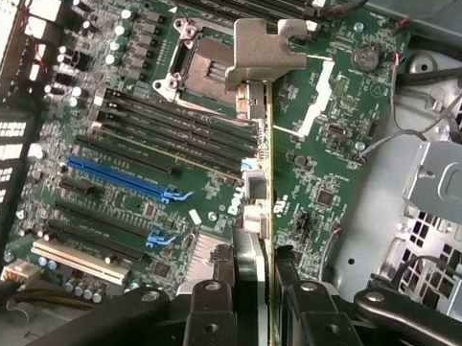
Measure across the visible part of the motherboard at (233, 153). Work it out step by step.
Real span ~ 28.9 cm
Endpoints: (44, 95), (357, 191)
Span in pixels = sqrt((357 - 44)**2 + (191 - 95)**2) = 327 px
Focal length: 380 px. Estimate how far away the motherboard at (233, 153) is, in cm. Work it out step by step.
Depth = focal length * real span / span in pixels = 380 * 28.9 / 327 = 33.6 cm
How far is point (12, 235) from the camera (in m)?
0.34
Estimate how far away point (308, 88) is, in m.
0.33
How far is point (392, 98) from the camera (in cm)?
30.5
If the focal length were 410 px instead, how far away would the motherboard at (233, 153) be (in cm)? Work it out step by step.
Depth = focal length * real span / span in pixels = 410 * 28.9 / 327 = 36.2 cm
